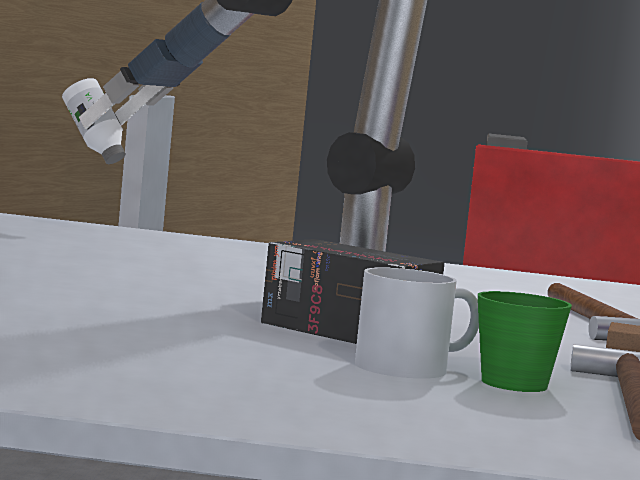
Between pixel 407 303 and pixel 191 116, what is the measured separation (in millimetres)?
4883

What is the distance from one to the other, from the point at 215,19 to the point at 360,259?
1.772 feet

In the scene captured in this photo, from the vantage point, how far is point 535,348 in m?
1.331

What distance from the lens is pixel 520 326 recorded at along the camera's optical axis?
1325 millimetres

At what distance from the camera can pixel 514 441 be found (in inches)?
45.26

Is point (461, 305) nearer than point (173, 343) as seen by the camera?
No

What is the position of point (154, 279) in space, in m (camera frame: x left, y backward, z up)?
(0.200, -1.783, -0.048)

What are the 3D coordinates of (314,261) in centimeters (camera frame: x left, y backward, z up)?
(0.6, -151.7, -2.2)

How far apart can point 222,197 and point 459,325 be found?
481.0 cm

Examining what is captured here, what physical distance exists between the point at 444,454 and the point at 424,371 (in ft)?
0.886

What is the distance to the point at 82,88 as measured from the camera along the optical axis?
2025 mm

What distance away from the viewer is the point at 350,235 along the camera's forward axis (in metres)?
1.737

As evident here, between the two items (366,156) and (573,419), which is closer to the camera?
(573,419)

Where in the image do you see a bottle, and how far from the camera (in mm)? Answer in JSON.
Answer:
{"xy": [102, 128], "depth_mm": 2009}

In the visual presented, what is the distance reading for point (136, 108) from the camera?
2039mm

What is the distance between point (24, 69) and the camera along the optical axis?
5.245 m

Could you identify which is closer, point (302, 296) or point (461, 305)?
point (302, 296)

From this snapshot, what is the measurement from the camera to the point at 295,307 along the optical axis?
1532 mm
